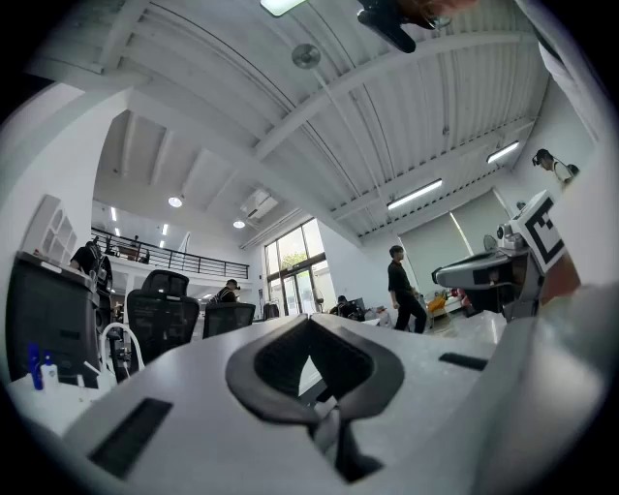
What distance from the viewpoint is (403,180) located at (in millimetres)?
2265

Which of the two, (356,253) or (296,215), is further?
(296,215)

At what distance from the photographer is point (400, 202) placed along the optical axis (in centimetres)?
245.5

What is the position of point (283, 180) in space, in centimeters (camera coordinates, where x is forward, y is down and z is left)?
(175.4, -86.2, 33.6)

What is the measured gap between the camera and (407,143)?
166.1cm

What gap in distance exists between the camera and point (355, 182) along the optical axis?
2.336 m

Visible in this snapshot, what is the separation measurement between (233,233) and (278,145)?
21.402 feet

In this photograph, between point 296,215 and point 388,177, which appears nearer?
point 388,177

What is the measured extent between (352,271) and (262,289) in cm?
444.3

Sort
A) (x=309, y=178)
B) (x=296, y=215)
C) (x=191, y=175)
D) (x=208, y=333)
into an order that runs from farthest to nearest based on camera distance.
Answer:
(x=296, y=215)
(x=191, y=175)
(x=309, y=178)
(x=208, y=333)

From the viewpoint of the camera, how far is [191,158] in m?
3.306

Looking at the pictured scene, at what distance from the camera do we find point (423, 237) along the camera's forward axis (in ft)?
12.060

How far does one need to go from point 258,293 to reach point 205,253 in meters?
3.102

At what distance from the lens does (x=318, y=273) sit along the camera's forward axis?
18.048ft

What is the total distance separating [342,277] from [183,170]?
6.418 meters

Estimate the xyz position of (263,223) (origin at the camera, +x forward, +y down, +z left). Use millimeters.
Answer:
(6692, -1154, 2169)

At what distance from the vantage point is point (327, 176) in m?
2.127
